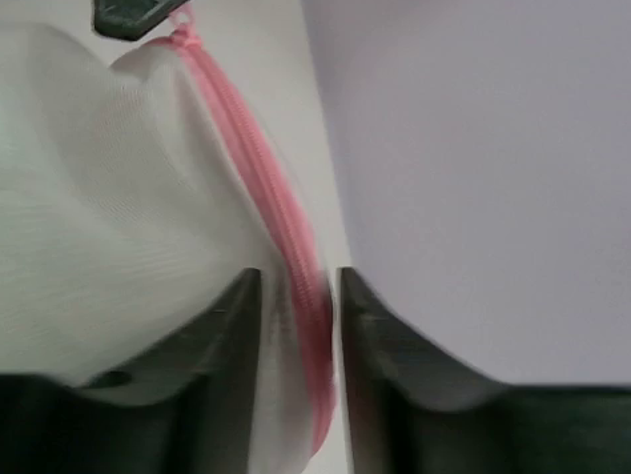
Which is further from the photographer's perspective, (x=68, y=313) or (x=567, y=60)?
(x=567, y=60)

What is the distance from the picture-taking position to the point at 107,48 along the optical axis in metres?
0.334

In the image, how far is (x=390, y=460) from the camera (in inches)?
2.42

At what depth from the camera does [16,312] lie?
0.218m

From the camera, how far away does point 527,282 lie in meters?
0.624

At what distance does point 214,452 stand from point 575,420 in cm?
5.1

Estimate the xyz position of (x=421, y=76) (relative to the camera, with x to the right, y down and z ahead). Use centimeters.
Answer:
(14.2, -21.5, 68.9)

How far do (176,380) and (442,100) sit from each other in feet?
2.165

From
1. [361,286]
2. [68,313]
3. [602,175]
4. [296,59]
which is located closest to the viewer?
[361,286]

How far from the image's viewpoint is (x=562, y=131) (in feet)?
2.019

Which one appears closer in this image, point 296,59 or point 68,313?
point 68,313

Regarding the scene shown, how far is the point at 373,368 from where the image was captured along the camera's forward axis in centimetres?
8.3

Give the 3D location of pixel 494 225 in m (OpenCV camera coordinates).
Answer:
(0.220, -0.014, 0.643)

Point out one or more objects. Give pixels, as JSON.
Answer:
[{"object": "white mesh laundry bag", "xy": [21, 193]}, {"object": "pink zipper", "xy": [240, 141]}]

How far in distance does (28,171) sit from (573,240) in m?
0.570

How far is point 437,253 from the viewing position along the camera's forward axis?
2.198ft

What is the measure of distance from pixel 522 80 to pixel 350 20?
0.842 ft

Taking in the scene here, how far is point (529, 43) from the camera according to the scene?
63.5 centimetres
